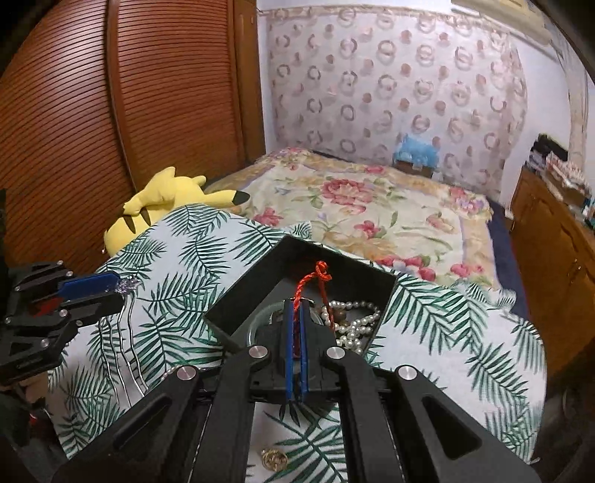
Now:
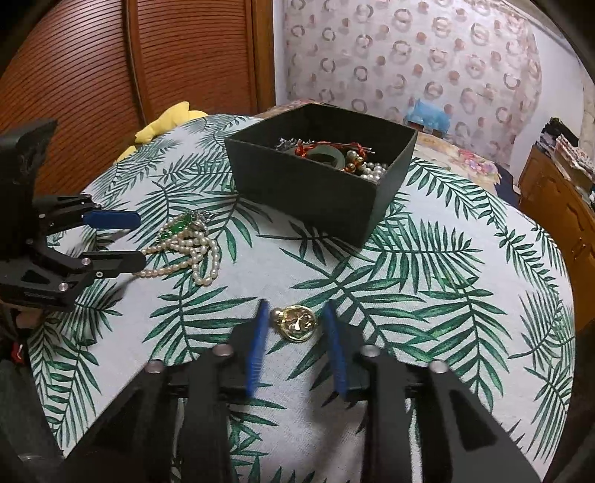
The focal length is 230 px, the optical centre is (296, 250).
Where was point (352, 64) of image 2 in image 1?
[338, 103]
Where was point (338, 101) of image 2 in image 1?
[327, 142]
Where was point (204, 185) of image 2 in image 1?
[192, 327]
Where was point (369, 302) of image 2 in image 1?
[332, 454]
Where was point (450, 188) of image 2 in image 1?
[429, 313]
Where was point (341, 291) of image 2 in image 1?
[311, 446]
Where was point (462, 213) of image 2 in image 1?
[435, 346]
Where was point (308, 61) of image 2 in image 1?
[294, 102]
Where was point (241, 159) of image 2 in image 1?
[221, 337]
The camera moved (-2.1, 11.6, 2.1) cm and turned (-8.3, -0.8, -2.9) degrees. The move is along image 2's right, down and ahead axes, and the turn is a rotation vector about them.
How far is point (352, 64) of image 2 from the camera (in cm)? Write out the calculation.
In image 1: (338, 103)
Lens distortion: too large to triangulate
Estimated depth ≈ 143.9 cm
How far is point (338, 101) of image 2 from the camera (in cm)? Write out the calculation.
In image 1: (327, 142)
Lens distortion: too large to triangulate
Estimated depth ≈ 176.4 cm
